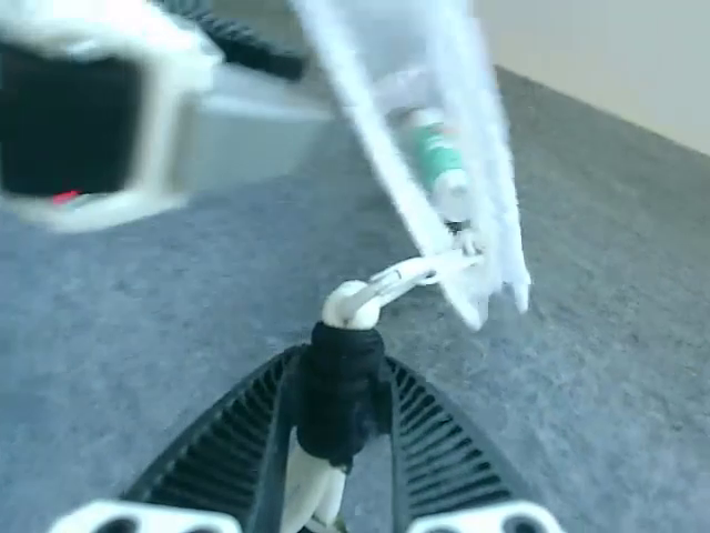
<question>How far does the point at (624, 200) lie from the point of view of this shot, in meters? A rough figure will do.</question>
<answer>~0.36 m.</answer>
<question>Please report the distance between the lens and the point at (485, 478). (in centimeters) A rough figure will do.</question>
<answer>~8 cm.</answer>
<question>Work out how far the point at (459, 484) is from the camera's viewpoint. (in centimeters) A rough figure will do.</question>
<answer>~8 cm.</answer>
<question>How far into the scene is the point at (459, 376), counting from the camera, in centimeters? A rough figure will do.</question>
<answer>~26 cm.</answer>
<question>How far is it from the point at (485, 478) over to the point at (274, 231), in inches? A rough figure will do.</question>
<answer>~10 in.</answer>
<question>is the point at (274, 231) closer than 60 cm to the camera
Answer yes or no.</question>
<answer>Yes.</answer>
